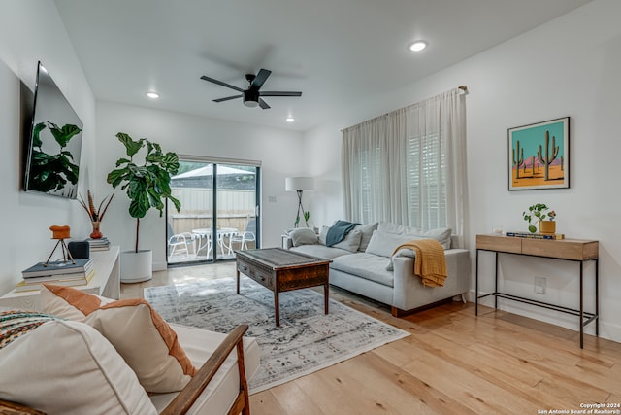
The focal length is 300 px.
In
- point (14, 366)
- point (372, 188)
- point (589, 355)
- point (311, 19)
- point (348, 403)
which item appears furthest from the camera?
point (372, 188)

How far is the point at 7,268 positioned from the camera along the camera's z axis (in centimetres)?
157

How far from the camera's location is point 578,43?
2602mm

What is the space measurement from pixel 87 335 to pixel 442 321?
117 inches

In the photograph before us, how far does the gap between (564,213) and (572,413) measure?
1770mm

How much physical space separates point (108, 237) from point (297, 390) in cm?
430

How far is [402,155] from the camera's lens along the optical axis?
416 cm

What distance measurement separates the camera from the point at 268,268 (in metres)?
2.86

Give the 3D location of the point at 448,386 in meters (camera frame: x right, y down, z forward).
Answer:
(0.85, 1.10, 1.84)

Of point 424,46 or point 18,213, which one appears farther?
point 424,46

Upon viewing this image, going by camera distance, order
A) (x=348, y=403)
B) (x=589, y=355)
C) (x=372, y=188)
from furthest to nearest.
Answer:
(x=372, y=188), (x=589, y=355), (x=348, y=403)

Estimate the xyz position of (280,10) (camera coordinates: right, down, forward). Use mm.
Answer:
(-257, -1708, 2580)

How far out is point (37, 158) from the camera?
1864mm

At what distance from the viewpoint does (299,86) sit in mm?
4188

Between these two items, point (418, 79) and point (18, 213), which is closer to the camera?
point (18, 213)

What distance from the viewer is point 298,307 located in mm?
3193

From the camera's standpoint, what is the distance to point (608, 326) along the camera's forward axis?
2449 millimetres

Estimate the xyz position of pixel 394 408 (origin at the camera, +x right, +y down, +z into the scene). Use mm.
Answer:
(466, 1114, 1650)

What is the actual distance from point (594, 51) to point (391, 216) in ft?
8.57

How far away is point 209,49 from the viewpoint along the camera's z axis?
10.5 ft

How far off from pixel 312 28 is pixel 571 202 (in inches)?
112

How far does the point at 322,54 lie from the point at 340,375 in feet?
10.3
